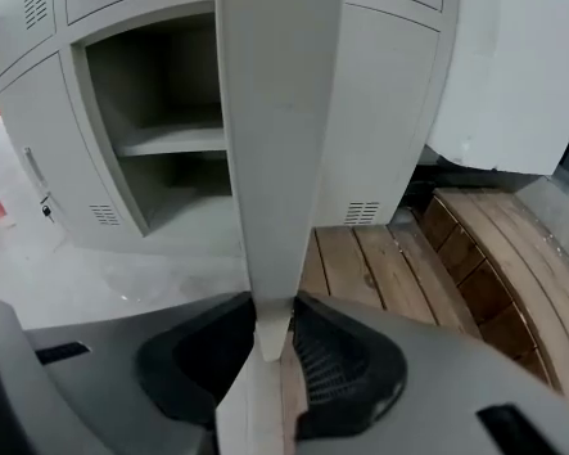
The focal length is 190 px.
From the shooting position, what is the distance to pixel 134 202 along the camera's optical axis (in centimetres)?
36.7

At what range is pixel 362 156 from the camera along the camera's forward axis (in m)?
0.312

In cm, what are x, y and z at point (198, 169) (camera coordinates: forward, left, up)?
(63.5, 31.0, 20.4)

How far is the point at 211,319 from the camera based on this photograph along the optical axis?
0.071 metres

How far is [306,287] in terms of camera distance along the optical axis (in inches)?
13.03

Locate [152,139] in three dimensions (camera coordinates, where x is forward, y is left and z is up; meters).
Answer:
(0.325, 0.276, 0.175)

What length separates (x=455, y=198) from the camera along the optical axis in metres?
0.375

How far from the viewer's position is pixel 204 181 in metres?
0.587

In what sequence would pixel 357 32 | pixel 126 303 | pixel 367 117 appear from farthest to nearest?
pixel 126 303, pixel 367 117, pixel 357 32

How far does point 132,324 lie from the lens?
0.053 metres

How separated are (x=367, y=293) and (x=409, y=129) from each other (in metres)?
0.292

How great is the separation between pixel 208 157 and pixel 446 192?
77.9 centimetres

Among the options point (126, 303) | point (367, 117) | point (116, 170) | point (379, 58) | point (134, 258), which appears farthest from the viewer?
point (134, 258)

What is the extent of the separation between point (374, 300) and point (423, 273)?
133 millimetres

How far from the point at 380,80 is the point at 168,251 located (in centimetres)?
57.1

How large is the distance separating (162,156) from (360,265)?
1.939 ft

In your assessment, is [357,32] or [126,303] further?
[126,303]

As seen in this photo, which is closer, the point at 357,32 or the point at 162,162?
the point at 357,32

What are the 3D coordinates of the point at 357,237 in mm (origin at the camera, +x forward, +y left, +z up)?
(412, -158, -23)

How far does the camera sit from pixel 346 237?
16.21 inches

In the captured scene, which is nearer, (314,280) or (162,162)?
(314,280)

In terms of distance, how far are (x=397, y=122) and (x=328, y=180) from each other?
15.7 cm

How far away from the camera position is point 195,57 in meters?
0.426
